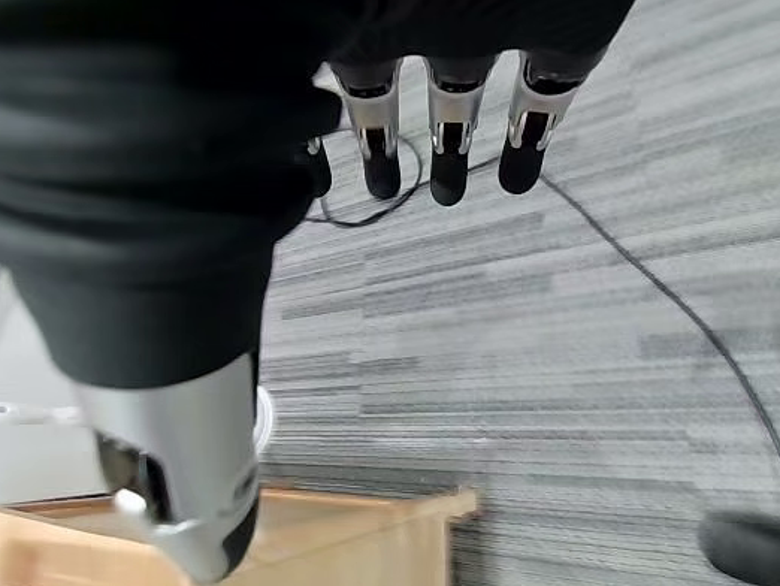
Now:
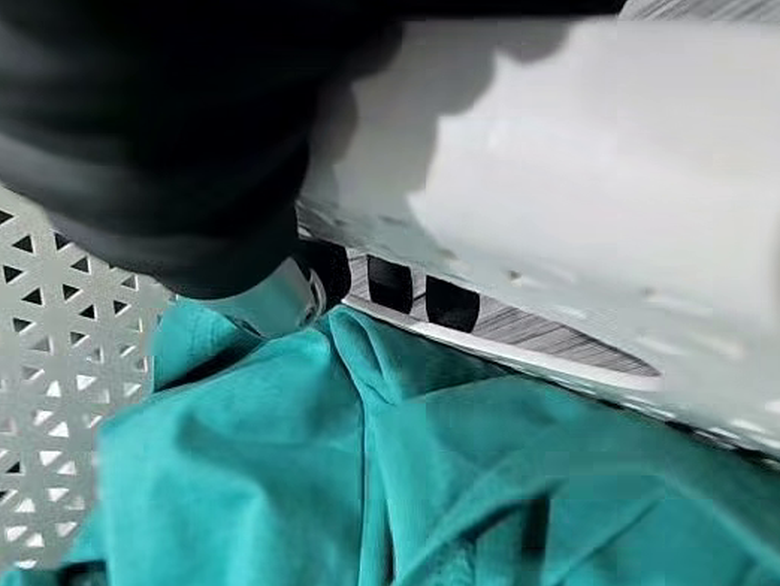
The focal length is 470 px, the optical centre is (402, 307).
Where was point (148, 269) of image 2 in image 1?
on the gripper
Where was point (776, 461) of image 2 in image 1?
out of view
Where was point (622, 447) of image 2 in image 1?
out of view
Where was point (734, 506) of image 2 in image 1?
out of view
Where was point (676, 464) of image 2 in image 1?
out of view
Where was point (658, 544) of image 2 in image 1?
out of view
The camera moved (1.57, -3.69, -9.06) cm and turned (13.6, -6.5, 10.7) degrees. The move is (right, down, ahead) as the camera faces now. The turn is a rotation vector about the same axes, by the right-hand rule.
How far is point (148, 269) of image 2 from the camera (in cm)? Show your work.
Match in image 1: it moves with the camera, so can't triangulate
Depth by eye ≈ 7.2 cm
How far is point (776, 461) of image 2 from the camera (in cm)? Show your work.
Match in image 1: out of view, so can't triangulate
Depth by eye ≈ 10.1 cm
